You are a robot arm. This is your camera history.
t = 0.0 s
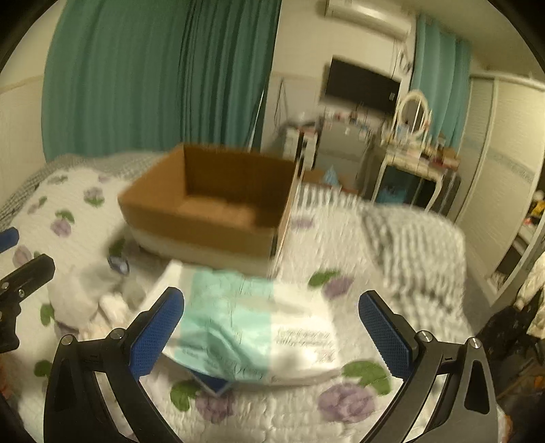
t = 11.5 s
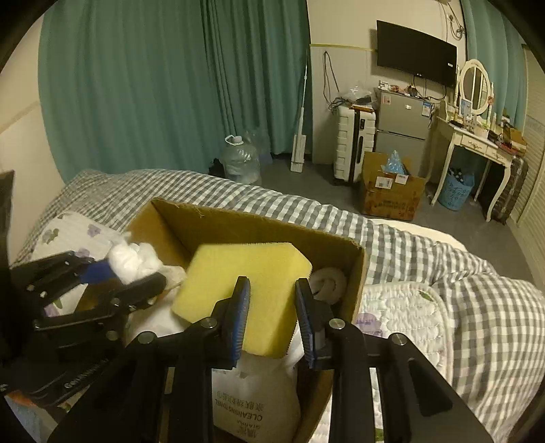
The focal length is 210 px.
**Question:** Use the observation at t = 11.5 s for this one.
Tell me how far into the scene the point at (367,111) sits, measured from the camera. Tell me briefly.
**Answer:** About 1.172 m from the camera.

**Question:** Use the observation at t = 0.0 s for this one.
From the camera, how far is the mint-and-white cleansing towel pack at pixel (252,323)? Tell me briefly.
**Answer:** Close to 0.145 m.

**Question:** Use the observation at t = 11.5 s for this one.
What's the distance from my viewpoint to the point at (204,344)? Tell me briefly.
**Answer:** 0.065 m or so.

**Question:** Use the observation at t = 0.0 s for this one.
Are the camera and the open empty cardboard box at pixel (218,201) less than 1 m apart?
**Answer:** yes

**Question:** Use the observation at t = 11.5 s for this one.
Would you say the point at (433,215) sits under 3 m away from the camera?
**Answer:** yes

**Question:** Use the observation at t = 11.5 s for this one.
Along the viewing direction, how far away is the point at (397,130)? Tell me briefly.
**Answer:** That's 1.192 m.

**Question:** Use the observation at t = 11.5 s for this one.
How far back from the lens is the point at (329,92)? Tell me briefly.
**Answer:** Somewhere near 1.486 m.

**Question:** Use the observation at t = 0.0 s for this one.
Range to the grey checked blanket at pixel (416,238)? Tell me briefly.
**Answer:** Around 0.289 m.

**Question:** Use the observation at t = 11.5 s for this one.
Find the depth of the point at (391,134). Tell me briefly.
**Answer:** That's 1.223 m.

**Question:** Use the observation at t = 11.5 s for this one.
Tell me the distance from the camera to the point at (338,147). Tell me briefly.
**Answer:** Its depth is about 1.408 m.

